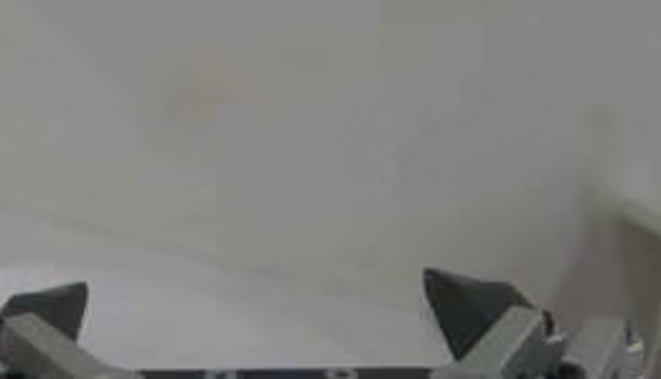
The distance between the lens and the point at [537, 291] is eighty-four centimetres.
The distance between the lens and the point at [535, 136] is eighty-one centimetres.
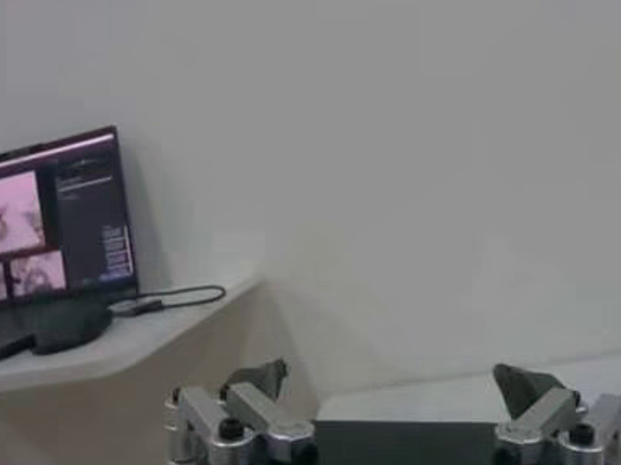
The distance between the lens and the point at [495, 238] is seventy-one centimetres.
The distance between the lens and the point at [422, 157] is seventy-three centimetres.
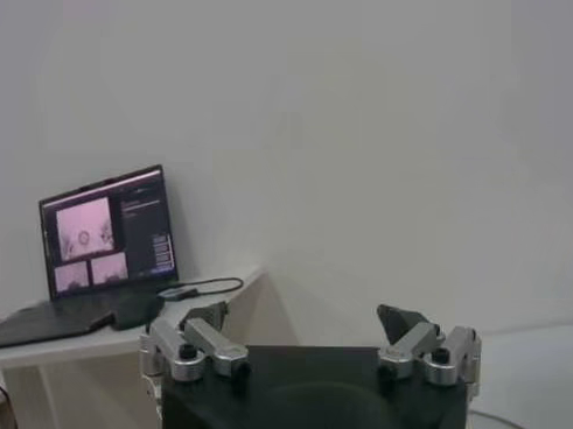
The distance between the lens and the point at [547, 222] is sixty-five centimetres.
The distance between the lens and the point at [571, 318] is sixty-five centimetres.
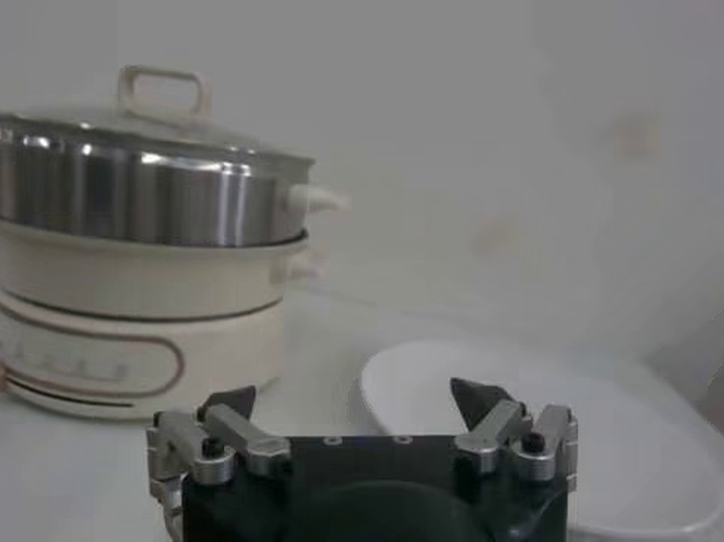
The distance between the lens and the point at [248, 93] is eighty centimetres.
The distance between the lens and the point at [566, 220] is seventy-four centimetres.
